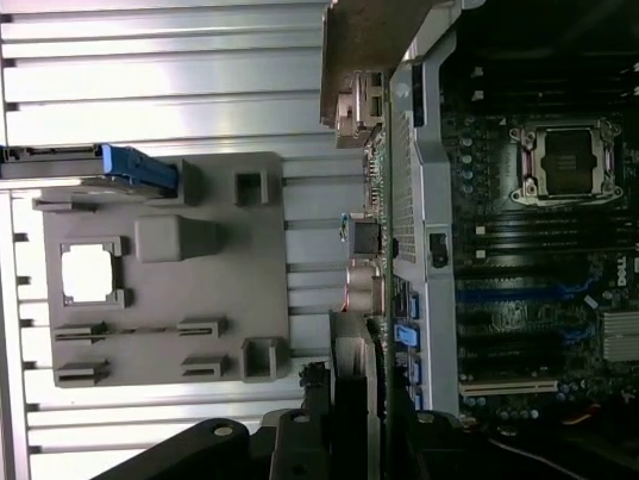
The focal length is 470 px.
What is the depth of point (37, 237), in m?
0.431
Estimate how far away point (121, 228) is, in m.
0.423
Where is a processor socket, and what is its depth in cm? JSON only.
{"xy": [565, 154], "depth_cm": 41.4}
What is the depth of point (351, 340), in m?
0.133
